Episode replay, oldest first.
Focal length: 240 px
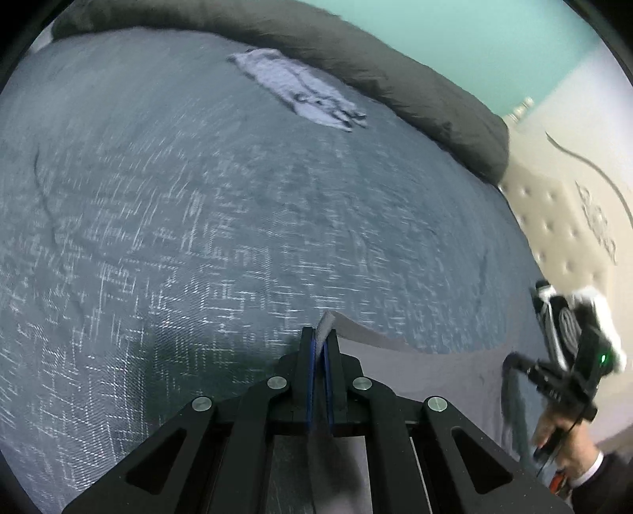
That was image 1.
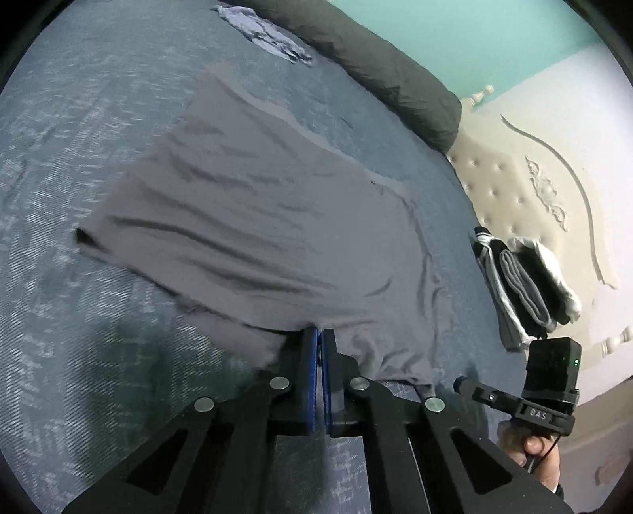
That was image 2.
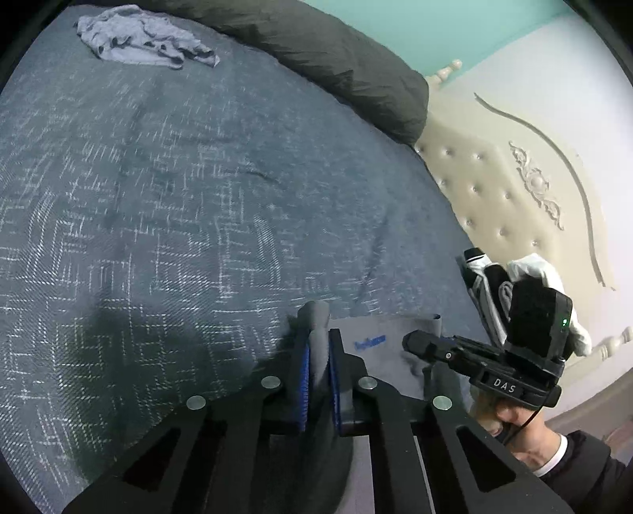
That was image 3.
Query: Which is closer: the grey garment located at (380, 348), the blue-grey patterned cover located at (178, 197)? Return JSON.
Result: {"value": "blue-grey patterned cover"}
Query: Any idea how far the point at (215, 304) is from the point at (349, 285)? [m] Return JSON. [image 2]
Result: {"value_m": 0.098}
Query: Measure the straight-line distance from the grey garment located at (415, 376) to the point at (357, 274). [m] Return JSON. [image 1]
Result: {"value_m": 0.091}
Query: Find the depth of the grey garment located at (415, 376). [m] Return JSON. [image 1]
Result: {"value_m": 0.155}
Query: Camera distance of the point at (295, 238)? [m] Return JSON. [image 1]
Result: {"value_m": 0.175}
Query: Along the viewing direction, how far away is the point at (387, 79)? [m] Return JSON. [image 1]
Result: {"value_m": 0.479}
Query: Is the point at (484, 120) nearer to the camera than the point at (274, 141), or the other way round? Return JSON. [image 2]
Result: {"value": "point at (274, 141)"}
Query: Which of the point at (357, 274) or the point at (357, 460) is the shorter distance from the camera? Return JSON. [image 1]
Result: {"value": "point at (357, 460)"}
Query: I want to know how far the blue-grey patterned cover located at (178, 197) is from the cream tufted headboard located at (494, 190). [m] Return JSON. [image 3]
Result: {"value_m": 0.954}
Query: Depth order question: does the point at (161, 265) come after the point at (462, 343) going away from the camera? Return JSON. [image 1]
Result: {"value": false}
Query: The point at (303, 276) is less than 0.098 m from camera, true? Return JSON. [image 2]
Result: {"value": false}
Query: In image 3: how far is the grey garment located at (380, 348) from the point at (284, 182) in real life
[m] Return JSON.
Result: {"value_m": 0.153}
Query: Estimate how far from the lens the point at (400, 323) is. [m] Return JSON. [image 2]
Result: {"value_m": 0.202}
